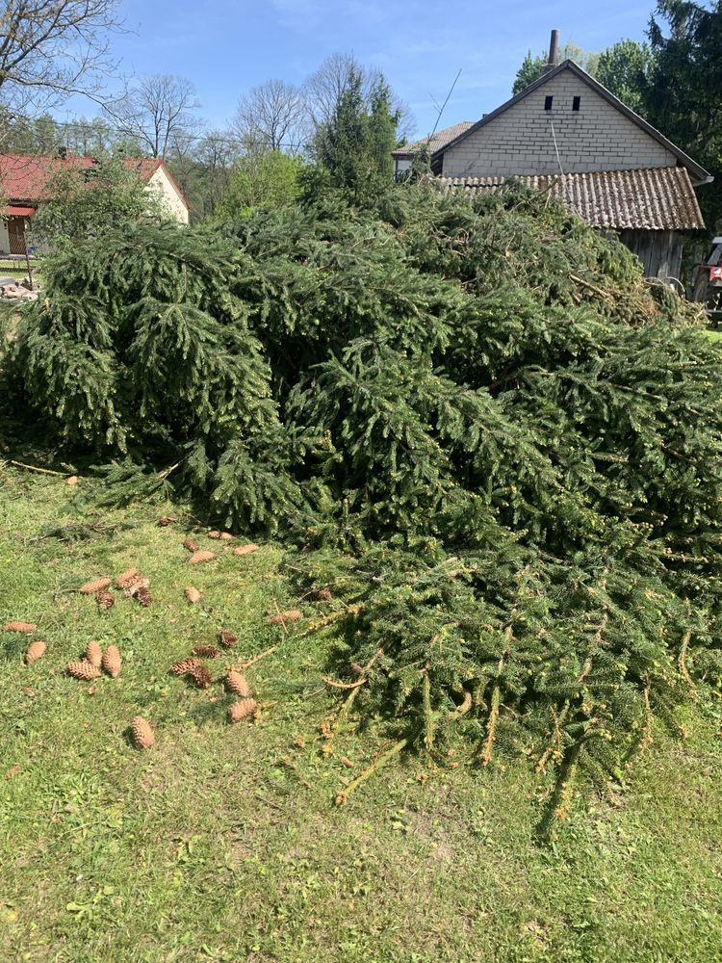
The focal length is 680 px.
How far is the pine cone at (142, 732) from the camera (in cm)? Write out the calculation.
Edges: (137, 716), (147, 749)
True size ≈ 14.3 cm
Apparent size = √((147 − 137)² + (749 − 716)²) = 34 px
Distance from the camera = focal length × true size ÷ apparent size = 680 × 14.3 ÷ 34 = 286.0 cm
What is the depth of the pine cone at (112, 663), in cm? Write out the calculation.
Edges: (113, 645), (113, 678)
True size ≈ 16.0 cm
Apparent size = 678 − 645 = 33 px
Distance from the camera = focal length × true size ÷ apparent size = 680 × 16.0 ÷ 33 = 329.7 cm
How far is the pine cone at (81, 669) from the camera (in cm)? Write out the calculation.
Edges: (66, 673), (100, 670)
True size ≈ 15.7 cm
Apparent size = √((100 − 66)² + (673 − 670)²) = 34 px
Distance from the camera = focal length × true size ÷ apparent size = 680 × 15.7 ÷ 34 = 314.0 cm
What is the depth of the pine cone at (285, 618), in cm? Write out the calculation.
Edges: (269, 622), (301, 613)
True size ≈ 18.1 cm
Apparent size = √((301 − 269)² + (622 − 613)²) = 33 px
Distance from the camera = focal length × true size ÷ apparent size = 680 × 18.1 ÷ 33 = 373.0 cm
